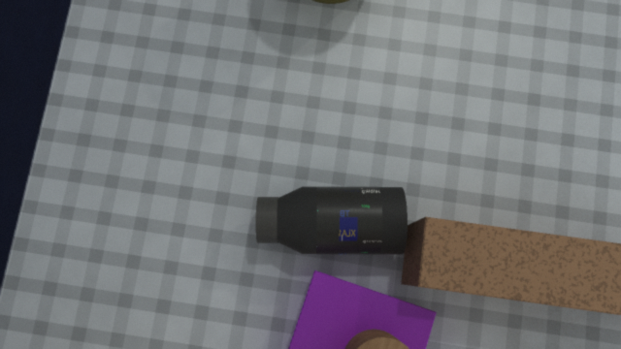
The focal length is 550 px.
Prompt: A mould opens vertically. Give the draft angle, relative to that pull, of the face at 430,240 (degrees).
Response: 90°

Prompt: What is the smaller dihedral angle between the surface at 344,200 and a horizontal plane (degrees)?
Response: 30°

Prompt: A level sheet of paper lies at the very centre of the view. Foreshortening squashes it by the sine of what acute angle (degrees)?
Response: 80°

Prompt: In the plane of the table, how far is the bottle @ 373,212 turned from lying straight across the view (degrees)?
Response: 0°

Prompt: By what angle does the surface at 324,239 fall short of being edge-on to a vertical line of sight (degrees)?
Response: 51°

